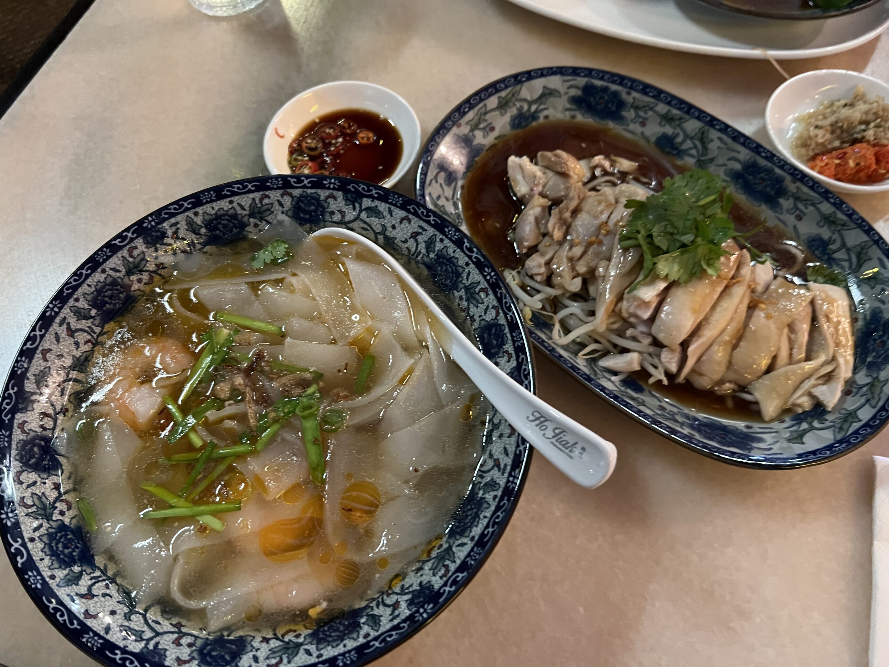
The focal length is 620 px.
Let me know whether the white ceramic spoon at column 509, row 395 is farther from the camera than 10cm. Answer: Yes.
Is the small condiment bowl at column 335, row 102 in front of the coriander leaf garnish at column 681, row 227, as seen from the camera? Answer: No.
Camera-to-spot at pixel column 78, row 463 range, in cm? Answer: About 24.0cm.
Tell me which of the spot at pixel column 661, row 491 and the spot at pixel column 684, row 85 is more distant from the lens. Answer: The spot at pixel column 684, row 85.
